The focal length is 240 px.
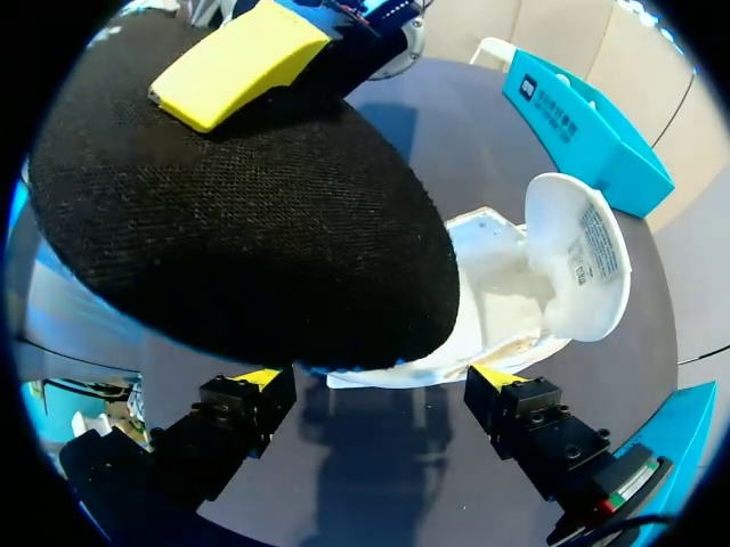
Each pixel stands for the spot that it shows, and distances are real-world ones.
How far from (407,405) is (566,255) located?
0.555ft

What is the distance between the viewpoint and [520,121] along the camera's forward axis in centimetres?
35.3

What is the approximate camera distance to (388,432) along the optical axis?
0.180m

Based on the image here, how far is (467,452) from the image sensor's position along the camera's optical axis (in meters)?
0.170

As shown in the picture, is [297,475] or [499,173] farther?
[499,173]

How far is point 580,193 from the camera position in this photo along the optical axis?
0.229ft

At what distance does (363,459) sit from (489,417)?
0.154 m

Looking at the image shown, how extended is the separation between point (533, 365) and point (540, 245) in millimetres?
145

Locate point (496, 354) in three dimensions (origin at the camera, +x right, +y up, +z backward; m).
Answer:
(0.058, -0.037, -0.106)

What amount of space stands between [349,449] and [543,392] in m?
0.178

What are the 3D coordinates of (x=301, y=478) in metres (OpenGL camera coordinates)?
(-0.075, -0.185, -0.159)

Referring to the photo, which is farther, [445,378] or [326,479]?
[326,479]

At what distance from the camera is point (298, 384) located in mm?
193

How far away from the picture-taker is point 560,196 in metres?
0.082

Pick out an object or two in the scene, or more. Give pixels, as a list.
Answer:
- white shoe [502,308]

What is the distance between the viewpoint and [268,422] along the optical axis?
0.073 metres

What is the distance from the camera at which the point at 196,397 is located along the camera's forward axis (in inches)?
7.04
